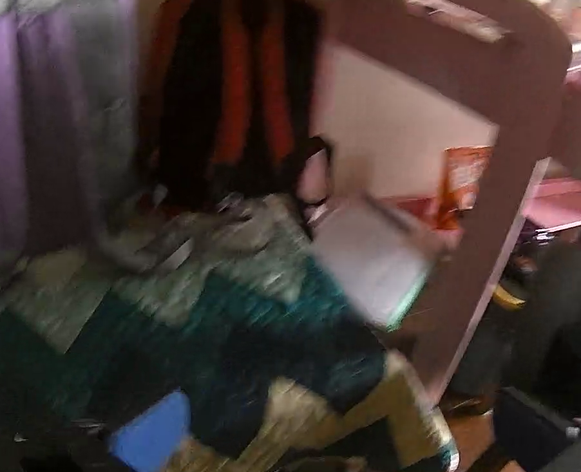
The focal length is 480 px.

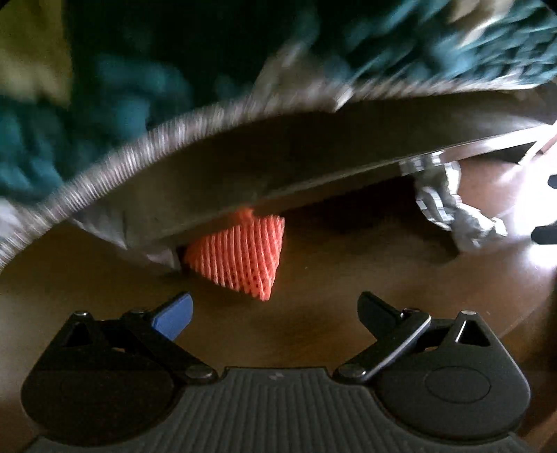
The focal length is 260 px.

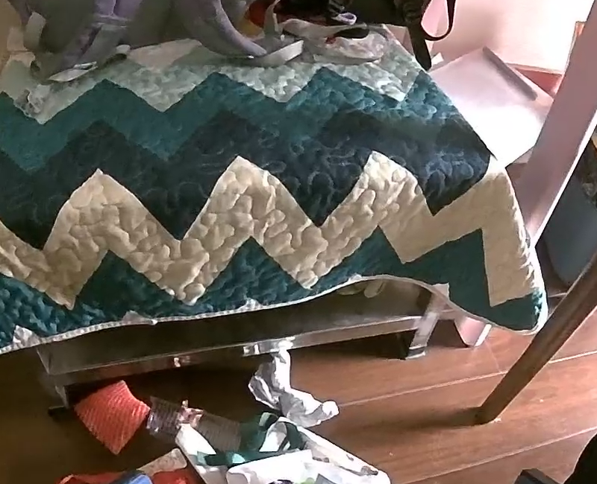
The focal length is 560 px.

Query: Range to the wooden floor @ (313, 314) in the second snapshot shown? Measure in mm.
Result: It's roughly 235mm from the lens.
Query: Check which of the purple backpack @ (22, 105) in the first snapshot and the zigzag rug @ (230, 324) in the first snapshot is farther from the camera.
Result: The zigzag rug, by depth.
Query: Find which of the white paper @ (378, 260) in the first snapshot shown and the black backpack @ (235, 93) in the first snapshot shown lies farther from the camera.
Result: That would be the white paper.
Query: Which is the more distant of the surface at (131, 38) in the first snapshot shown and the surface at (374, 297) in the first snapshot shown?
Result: It would be the surface at (374, 297) in the first snapshot shown.
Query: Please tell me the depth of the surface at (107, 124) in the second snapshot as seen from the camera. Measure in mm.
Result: The camera is 66mm from the surface at (107, 124) in the second snapshot.
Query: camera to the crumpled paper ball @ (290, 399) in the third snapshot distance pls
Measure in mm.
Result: Maybe 751mm.
